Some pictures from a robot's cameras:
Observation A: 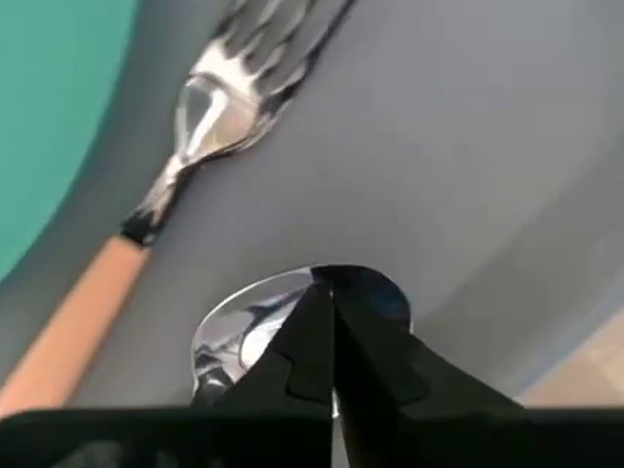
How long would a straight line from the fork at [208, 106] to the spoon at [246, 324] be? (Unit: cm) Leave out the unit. 5.9
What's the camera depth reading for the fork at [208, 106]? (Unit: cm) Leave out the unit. 11.6
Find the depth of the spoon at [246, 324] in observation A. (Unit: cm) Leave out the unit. 12.9
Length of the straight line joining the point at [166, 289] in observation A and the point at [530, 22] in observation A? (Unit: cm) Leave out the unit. 11.6
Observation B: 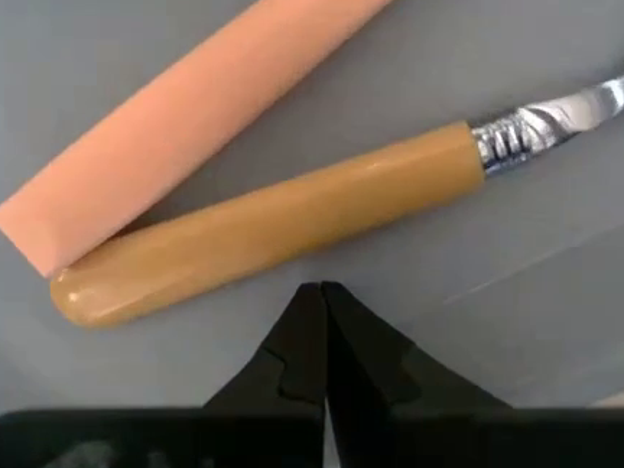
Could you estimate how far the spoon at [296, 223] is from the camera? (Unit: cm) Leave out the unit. 9.5
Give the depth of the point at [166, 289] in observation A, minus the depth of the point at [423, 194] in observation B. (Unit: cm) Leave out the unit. 3.2
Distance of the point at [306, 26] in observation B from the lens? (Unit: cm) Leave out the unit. 8.4
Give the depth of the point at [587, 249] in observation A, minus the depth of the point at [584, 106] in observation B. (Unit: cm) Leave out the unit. 3.8
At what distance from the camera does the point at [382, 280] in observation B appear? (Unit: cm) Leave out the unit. 10.9
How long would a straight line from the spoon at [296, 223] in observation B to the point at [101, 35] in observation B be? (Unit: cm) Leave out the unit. 5.4
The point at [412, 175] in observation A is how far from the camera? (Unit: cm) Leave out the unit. 12.5
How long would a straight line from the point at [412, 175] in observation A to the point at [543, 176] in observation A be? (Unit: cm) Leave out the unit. 3.5
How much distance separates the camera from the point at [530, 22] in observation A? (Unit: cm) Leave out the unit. 11.9
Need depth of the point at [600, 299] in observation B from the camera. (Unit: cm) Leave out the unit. 11.1
